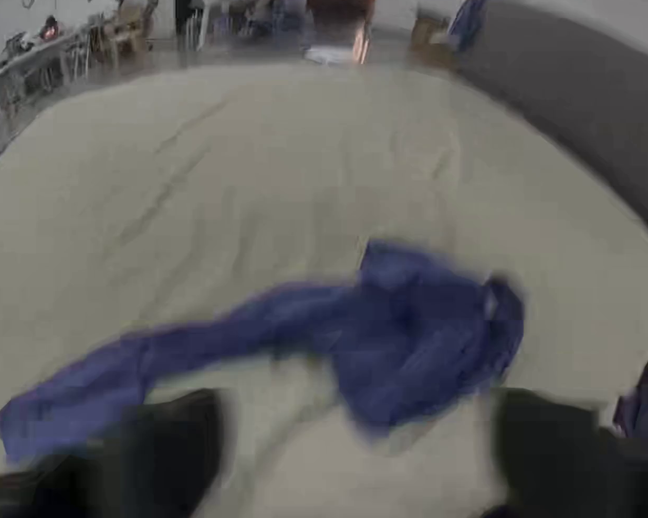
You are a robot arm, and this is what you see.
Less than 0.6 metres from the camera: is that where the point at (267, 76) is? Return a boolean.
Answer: False
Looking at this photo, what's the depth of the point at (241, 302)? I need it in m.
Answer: I'd say 0.335 metres.
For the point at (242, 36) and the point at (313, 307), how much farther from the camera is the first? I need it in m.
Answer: Looks like 3.461 metres.
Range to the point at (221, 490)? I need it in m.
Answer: 0.209 metres from the camera.
